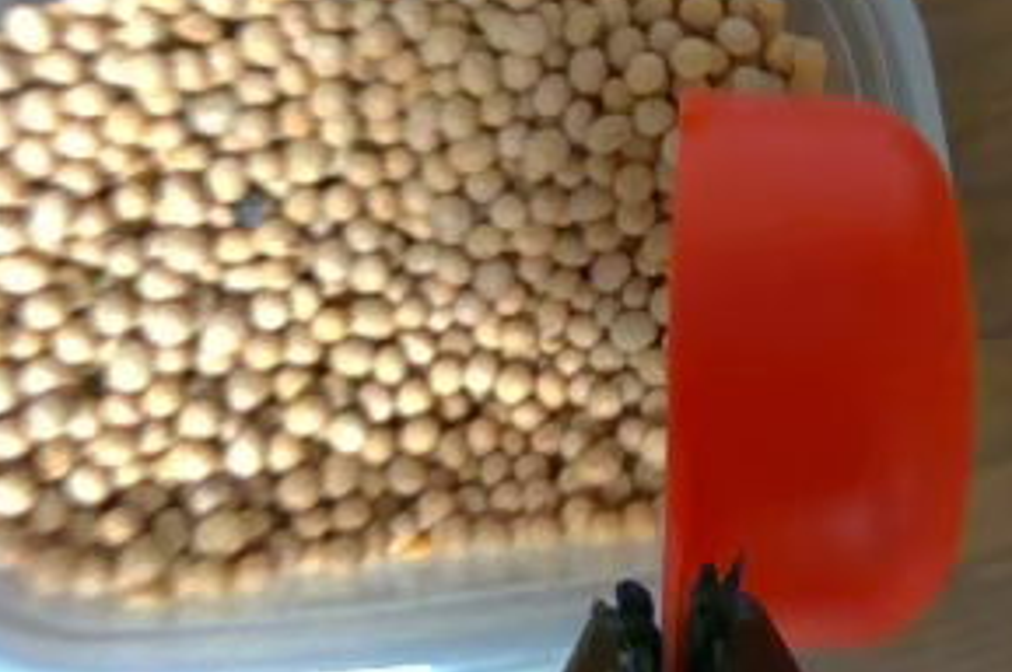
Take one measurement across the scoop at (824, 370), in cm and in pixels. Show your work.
Real span: about 3.0 cm
Edge pixels: (668, 367), (973, 374)
Apparent span = sqrt((973 - 668)^2 + (374 - 367)^2) = 305 px
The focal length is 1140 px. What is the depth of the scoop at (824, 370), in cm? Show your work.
Distance from the camera = focal length * real span / apparent span = 1140 * 3.0 / 305 = 11.2 cm
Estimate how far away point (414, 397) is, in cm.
18.0
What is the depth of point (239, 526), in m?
0.168
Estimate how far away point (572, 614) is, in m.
0.155
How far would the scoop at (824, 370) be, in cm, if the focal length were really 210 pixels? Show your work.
Distance from the camera = focal length * real span / apparent span = 210 * 3.0 / 305 = 2.1 cm
